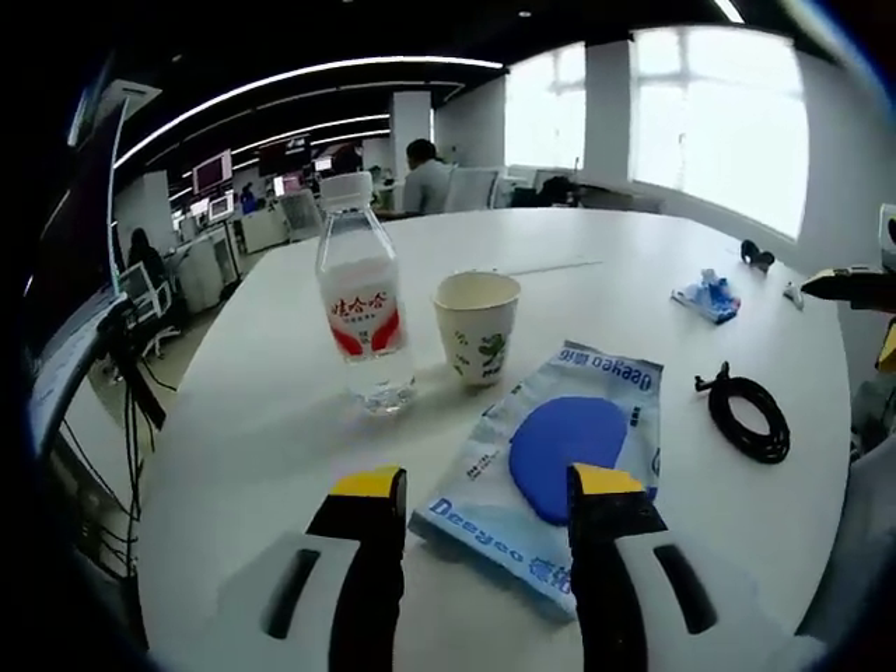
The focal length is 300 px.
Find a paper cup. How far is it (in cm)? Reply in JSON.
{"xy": [476, 325], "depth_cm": 20.9}
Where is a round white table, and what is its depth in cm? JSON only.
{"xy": [280, 420], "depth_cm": 21.5}
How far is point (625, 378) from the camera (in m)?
0.233
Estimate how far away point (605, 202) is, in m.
2.270
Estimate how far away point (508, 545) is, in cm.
13.2
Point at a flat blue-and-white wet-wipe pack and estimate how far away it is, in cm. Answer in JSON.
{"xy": [490, 514], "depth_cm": 15.0}
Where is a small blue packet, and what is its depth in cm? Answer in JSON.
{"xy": [707, 296], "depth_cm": 34.7}
